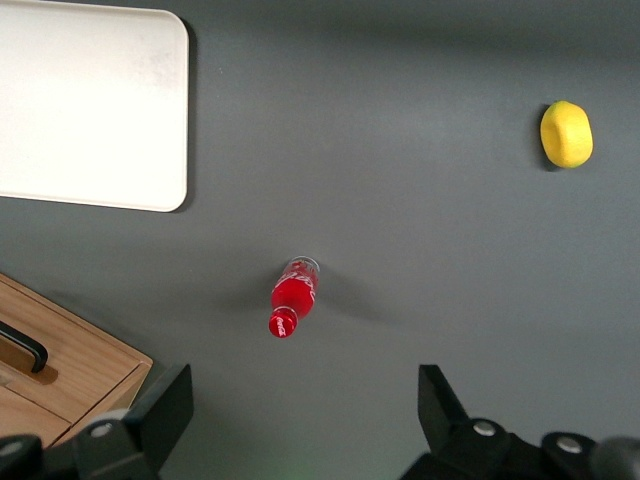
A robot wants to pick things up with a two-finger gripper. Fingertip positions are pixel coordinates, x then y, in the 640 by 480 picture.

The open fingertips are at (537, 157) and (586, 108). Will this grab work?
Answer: Yes

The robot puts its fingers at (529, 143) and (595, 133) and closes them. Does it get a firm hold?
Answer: Yes

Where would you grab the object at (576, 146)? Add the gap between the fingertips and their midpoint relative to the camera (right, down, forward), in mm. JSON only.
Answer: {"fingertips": [[532, 152], [592, 118]], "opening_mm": 85, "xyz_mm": [315, -139, 507]}

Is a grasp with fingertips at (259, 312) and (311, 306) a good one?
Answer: Yes

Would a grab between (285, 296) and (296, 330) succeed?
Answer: Yes

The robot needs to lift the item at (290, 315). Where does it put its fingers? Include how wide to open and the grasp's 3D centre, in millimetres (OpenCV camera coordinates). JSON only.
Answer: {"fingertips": [[264, 307], [306, 322]], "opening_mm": 49, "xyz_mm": [-43, 83, 427]}

